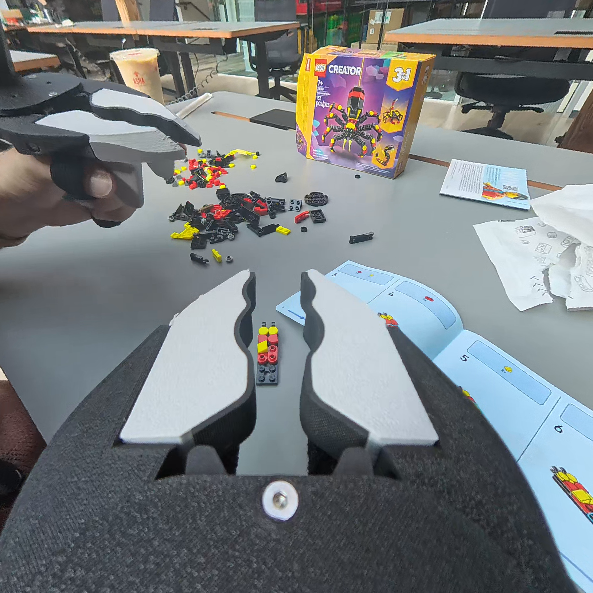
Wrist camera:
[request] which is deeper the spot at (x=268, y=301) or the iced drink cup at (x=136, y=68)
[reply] Farther: the iced drink cup at (x=136, y=68)
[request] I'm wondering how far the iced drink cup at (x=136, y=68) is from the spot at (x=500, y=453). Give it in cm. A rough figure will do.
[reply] Best guess: 80 cm.
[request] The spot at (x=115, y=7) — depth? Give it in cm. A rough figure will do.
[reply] Approximately 354 cm.
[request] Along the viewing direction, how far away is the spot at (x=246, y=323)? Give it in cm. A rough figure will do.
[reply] I'd say 10 cm.
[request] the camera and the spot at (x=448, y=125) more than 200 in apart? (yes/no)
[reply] no
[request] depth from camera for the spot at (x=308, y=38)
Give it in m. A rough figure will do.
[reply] Looks like 3.90 m.
